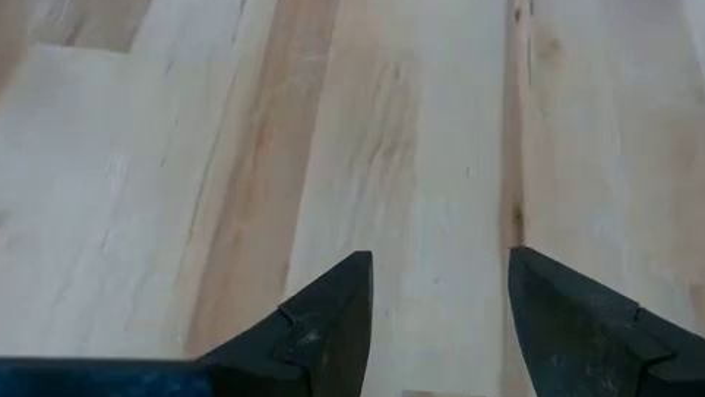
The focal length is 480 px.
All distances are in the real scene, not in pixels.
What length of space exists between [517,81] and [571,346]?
162 mm

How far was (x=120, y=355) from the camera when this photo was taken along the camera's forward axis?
0.164m

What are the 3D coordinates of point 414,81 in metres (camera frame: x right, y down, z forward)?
(0.028, -0.053, 0.210)

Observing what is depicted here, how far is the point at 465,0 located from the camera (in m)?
0.232

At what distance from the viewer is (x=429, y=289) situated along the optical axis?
171 millimetres

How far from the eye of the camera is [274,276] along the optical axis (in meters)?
0.174

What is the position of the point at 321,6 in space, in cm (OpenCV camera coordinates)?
(-1.5, -9.3, 22.9)

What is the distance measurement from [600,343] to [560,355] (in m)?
0.014

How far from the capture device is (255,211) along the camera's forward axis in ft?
0.606

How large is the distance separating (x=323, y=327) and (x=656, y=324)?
48mm

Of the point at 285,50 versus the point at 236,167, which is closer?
the point at 236,167

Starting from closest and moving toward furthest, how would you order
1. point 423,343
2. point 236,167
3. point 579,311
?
point 579,311
point 423,343
point 236,167

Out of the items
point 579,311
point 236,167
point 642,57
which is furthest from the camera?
point 642,57

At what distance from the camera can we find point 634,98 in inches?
8.12

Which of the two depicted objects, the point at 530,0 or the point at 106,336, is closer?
the point at 106,336

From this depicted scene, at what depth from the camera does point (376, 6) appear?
0.229 meters

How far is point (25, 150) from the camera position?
197 millimetres

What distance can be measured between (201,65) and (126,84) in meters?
0.032

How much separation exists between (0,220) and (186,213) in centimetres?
6.6

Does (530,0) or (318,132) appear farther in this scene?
(530,0)

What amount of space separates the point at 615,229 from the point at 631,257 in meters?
0.012

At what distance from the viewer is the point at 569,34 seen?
0.222 metres

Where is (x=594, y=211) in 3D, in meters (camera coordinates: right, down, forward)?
(0.098, 0.005, 0.183)
